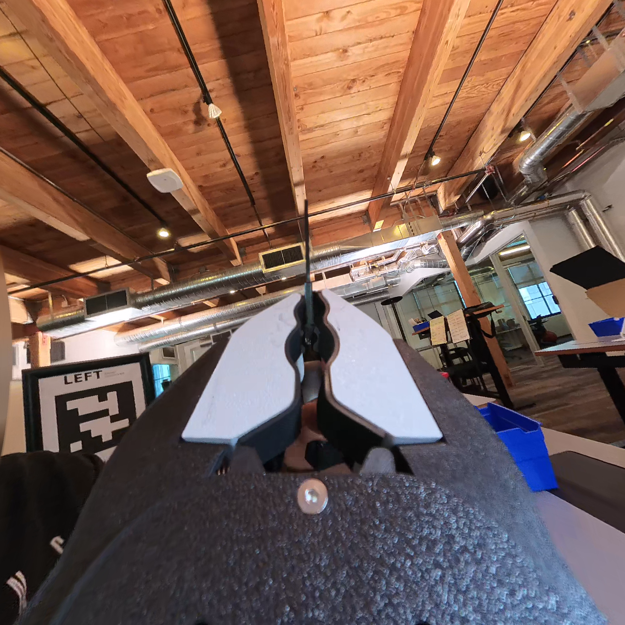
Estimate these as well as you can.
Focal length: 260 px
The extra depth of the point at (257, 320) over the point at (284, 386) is 0.03 meters.
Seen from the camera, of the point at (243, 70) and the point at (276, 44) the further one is the point at (243, 70).
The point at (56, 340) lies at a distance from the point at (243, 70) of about 4.92 meters.
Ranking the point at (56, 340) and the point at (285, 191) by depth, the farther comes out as the point at (56, 340).
